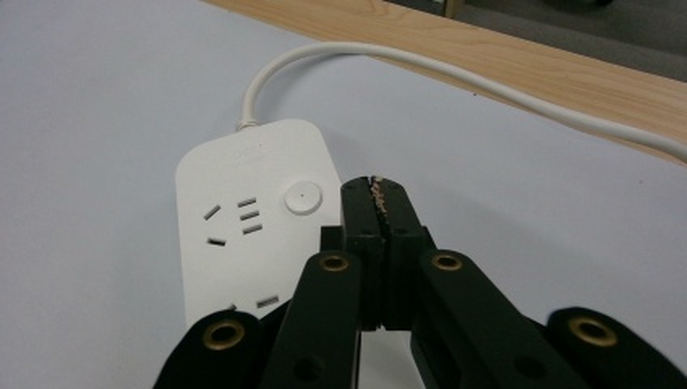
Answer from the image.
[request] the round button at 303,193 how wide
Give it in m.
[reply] The round button at 303,193 measures 0.014 metres across.
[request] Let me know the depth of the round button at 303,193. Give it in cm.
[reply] The distance between the lens and the round button at 303,193 is 13.9 centimetres.
